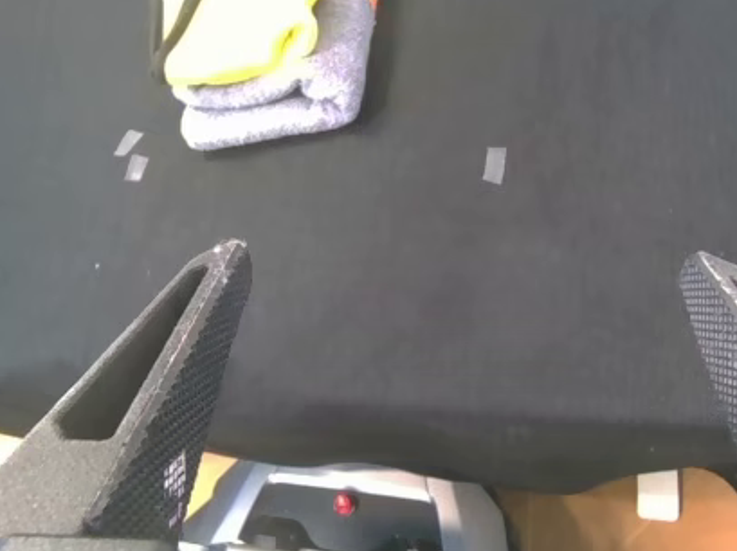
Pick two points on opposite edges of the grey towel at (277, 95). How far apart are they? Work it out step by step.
Real size: about 17.2 cm
Opposite edges: (195, 149), (370, 35)
Size in pixels = sqrt((370 - 195)^2 + (149 - 35)^2) = 209 px
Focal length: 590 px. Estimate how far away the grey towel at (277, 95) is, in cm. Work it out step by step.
Distance = focal length * real size / size in pixels = 590 * 17.2 / 209 = 48.6 cm
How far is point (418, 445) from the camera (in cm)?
35.5
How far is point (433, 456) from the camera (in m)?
0.36
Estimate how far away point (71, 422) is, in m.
0.09
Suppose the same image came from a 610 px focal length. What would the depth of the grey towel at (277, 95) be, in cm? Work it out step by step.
Distance = focal length * real size / size in pixels = 610 * 17.2 / 209 = 50.2 cm
